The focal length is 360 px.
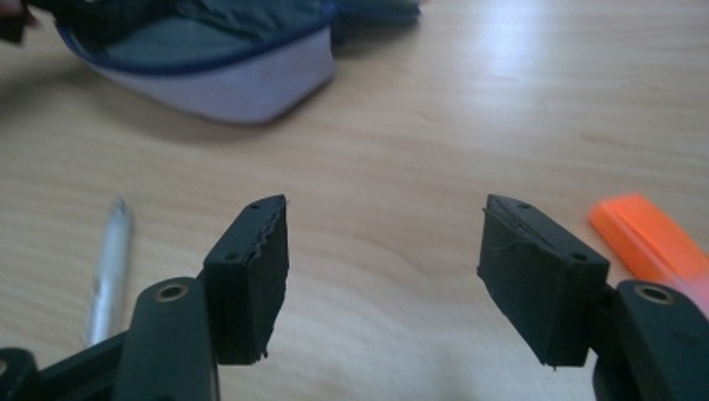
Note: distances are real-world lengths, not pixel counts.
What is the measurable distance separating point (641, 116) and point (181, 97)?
27.8cm

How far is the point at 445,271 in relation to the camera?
157 mm

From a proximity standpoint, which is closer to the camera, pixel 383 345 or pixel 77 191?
pixel 383 345

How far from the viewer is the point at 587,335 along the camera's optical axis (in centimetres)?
6.9

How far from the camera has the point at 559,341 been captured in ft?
0.230

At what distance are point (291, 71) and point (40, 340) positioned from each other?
18.2 cm

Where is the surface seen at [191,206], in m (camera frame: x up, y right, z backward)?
(-0.003, -0.087, -0.194)

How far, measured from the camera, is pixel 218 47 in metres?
0.273

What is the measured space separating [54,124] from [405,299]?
273 millimetres

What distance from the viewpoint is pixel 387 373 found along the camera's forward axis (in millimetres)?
133

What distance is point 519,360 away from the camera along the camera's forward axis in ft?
0.434

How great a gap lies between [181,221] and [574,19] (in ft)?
1.089

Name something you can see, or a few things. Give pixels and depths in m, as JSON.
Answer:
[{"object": "orange highlighter", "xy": [649, 239], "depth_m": 0.143}]

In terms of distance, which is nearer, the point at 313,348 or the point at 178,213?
the point at 313,348

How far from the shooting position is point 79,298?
0.535ft

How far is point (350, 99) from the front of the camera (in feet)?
0.808

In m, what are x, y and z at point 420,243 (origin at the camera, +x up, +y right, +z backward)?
(-0.020, 0.031, -0.168)

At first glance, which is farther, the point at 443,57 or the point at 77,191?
the point at 443,57
